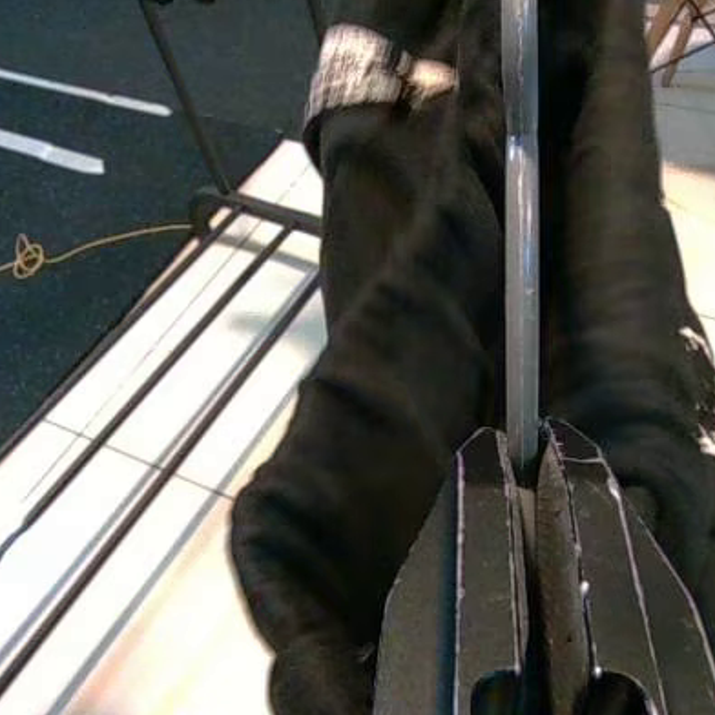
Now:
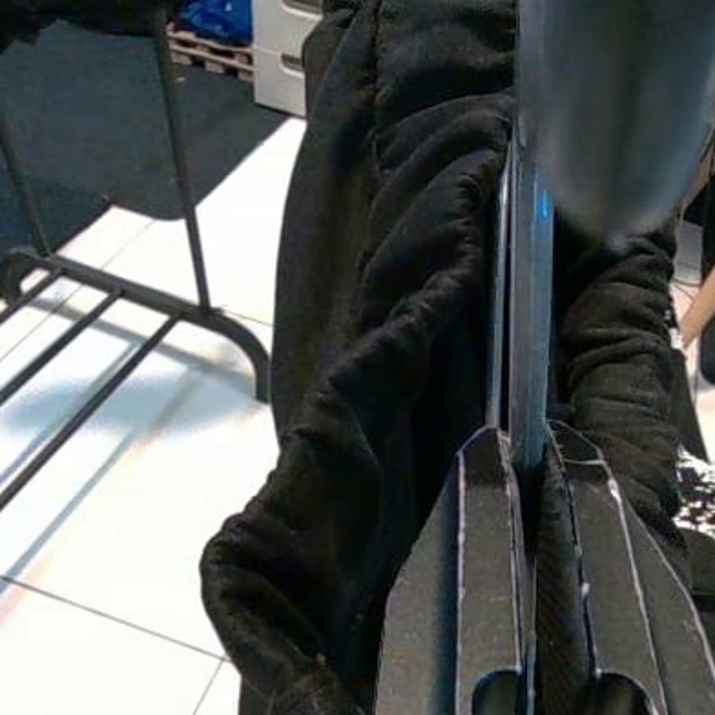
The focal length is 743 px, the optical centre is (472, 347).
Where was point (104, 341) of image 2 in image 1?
[284, 272]
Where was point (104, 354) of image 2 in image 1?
[285, 283]
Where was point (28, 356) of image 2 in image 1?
[220, 289]
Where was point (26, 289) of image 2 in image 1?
[214, 226]
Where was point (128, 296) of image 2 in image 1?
[301, 227]
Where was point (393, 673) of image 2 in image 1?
on the gripper
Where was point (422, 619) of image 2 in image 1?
on the gripper
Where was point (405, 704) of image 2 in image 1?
on the gripper
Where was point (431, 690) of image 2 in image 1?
on the gripper
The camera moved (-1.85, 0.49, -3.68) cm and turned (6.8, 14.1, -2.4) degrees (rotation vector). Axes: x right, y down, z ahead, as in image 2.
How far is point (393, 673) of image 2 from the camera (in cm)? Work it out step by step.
In image 1: it moves with the camera, so can't triangulate
Depth ≈ 6.6 cm
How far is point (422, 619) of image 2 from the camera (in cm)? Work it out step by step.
In image 1: it moves with the camera, so can't triangulate
Depth ≈ 7.0 cm
